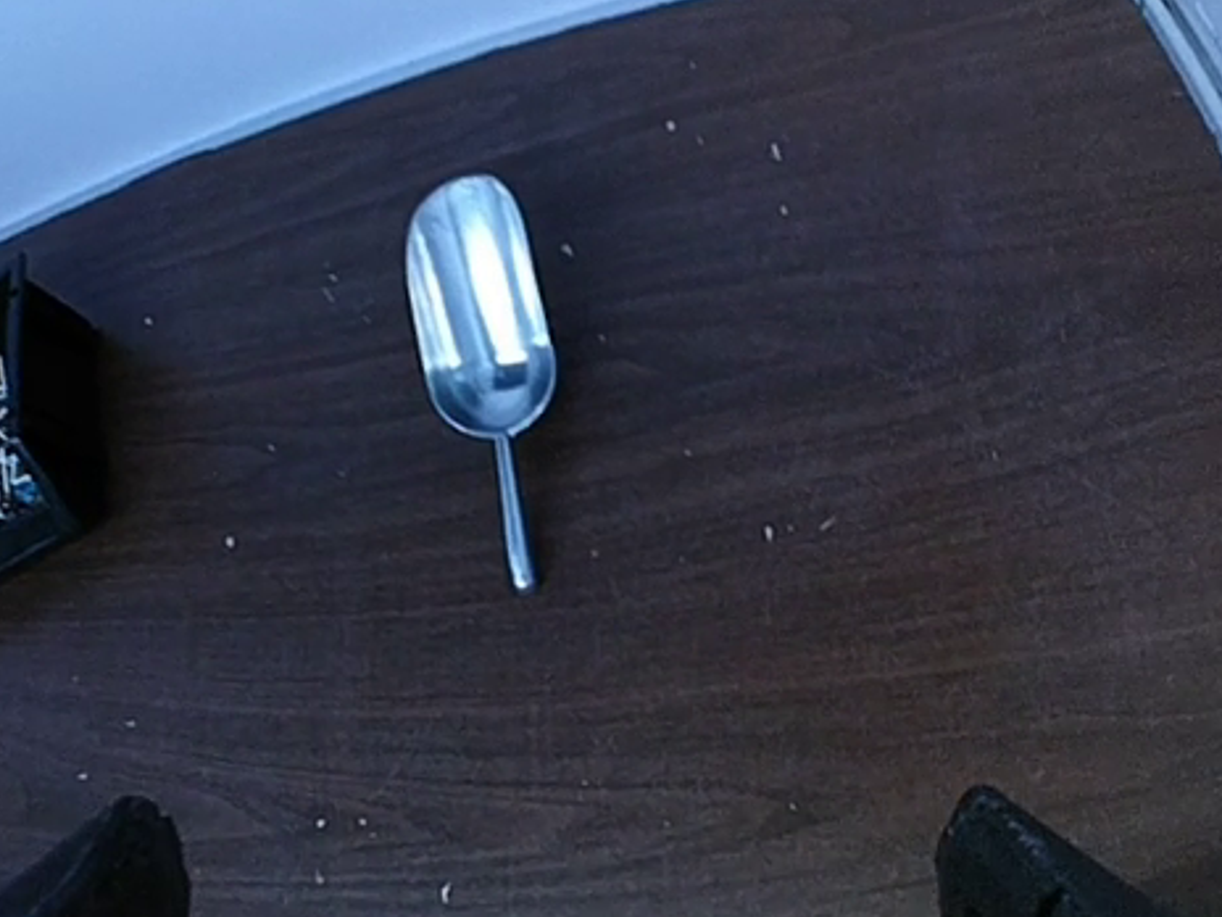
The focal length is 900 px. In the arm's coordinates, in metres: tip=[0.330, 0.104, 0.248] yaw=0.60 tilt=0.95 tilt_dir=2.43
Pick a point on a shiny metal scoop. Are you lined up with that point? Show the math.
Shiny metal scoop: at (485, 346)
Going straight down, the gripper lands at: (786, 822)
Error right in the image ≈ -0.098 m
Error up in the image ≈ 0.194 m
Image right, in the arm's axes = (cos(yaw), sin(yaw)) = (cos(0.60), sin(0.60)) = (0.825, 0.565)
Image up, in the arm's axes = (-sin(yaw), cos(yaw)) = (-0.565, 0.825)
Move = error right × image right + error up × image up = -0.098 × (0.825, 0.565) + 0.194 × (-0.565, 0.825) = (-0.190, 0.105) m
Goal = tip + move = (0.330, 0.104) + (-0.190, 0.105) = (0.140, 0.209) m
Length of the move = √((-0.190)² + 0.105²) = 0.217 m
Lined up (within 0.02 m)? 0.217 ≥ 0.02, so no
